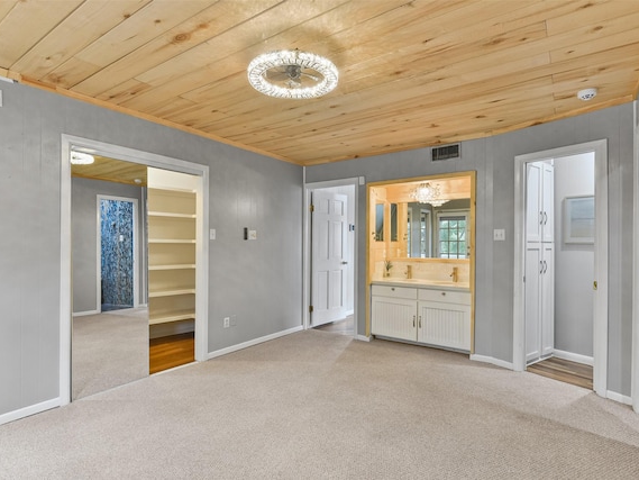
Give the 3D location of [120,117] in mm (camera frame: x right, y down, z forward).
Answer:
(-1668, -1027, 3187)

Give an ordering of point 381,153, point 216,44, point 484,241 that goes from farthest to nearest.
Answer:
point 381,153, point 484,241, point 216,44

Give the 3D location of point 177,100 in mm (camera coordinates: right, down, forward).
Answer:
(-1123, -1104, 3014)

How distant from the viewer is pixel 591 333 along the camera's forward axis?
3918 millimetres

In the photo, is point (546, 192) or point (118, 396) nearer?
point (118, 396)

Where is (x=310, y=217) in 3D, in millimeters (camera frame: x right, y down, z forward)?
(-128, -316, 5355)

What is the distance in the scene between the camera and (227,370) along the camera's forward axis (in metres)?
3.60

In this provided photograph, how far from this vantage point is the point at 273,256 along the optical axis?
15.8ft

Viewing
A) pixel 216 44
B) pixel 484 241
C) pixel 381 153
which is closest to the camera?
pixel 216 44

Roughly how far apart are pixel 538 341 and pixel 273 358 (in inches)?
108

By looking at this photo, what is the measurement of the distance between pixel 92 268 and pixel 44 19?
205 centimetres

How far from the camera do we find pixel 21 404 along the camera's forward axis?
2.59m

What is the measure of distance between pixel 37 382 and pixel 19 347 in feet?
0.95

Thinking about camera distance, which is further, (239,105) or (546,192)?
(546,192)

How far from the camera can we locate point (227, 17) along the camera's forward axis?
1888 millimetres

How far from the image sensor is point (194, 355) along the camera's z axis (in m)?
3.93

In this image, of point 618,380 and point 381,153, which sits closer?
point 618,380

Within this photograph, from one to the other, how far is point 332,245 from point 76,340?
356 cm

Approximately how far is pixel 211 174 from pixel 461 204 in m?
2.82

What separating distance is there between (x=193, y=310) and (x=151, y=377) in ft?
2.59

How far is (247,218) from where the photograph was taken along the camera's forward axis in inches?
174

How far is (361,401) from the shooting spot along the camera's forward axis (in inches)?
114

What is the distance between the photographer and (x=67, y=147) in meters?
2.83
